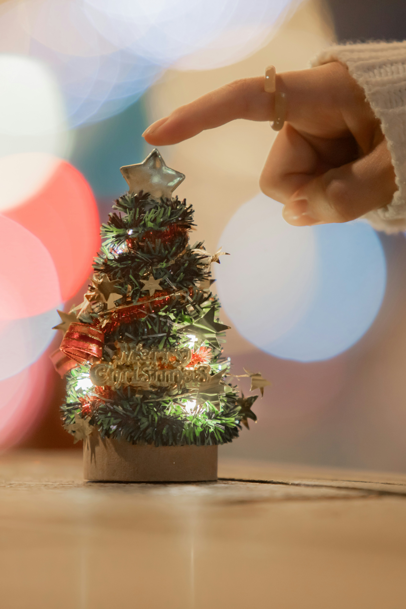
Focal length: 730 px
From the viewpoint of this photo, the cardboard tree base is 26 cm away.
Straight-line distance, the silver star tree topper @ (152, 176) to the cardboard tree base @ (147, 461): 11 cm.
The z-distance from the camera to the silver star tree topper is 29 cm.
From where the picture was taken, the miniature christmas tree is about 27 cm away.
